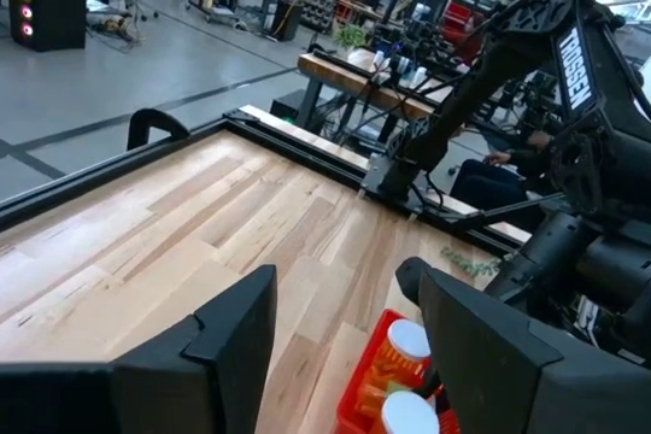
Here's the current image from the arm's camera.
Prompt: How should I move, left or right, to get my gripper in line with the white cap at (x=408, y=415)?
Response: Right

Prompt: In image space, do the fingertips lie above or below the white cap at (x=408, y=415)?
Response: Above

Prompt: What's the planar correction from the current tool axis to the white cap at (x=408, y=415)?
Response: Right: 2.3 inches, down: 7.6 inches

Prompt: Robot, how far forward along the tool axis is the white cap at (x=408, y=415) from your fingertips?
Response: Approx. 5.4 inches

